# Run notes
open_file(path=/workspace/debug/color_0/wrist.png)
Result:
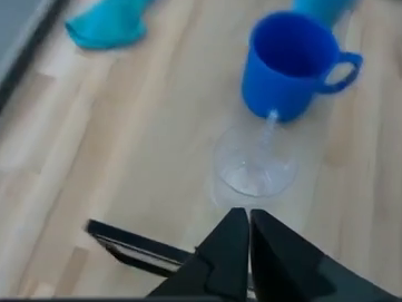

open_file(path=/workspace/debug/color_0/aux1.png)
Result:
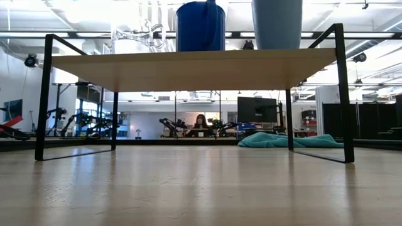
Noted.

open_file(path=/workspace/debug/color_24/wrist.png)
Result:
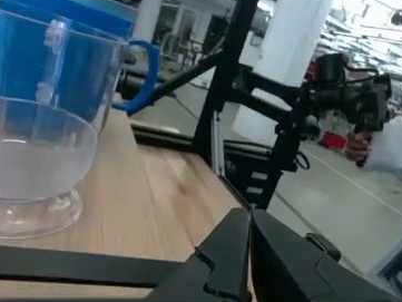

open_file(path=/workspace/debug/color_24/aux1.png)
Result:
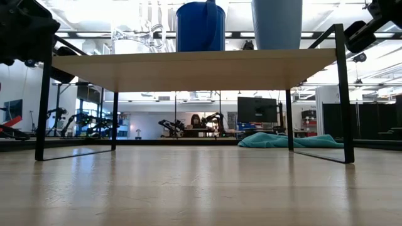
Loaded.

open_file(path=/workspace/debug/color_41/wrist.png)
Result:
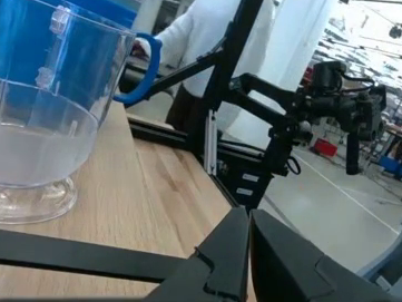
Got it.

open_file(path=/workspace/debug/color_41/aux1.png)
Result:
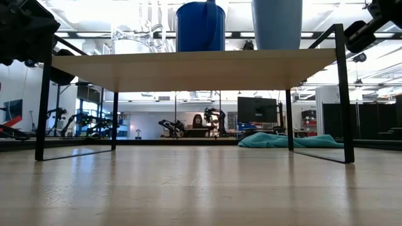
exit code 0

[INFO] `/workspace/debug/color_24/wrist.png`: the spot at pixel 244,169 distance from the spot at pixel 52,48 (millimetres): 709
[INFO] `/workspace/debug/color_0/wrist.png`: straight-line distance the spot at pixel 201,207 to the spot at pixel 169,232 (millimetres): 40
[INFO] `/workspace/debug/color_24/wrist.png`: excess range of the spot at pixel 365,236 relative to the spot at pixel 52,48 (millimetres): 2084
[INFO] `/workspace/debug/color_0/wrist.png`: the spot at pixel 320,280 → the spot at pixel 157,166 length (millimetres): 334
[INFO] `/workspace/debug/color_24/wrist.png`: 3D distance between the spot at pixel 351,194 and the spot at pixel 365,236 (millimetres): 723
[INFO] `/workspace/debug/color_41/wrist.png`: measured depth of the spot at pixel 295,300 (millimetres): 62
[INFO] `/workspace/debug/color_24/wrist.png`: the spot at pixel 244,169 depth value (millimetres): 893
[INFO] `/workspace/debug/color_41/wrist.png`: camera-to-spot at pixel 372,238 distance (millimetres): 2564
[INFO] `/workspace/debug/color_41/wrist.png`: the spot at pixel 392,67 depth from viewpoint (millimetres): 4669
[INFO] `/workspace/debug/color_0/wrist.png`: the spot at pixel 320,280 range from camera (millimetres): 62
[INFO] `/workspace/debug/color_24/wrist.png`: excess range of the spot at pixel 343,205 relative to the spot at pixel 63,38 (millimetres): 2457
